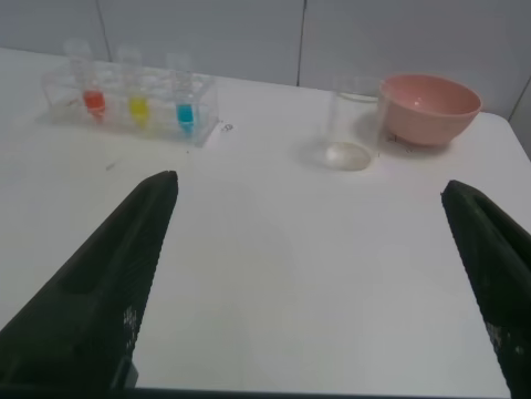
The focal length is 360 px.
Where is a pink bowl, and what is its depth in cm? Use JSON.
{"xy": [430, 93], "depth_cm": 58.9}
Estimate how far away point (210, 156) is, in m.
0.511
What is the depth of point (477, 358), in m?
0.304
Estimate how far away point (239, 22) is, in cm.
65.0
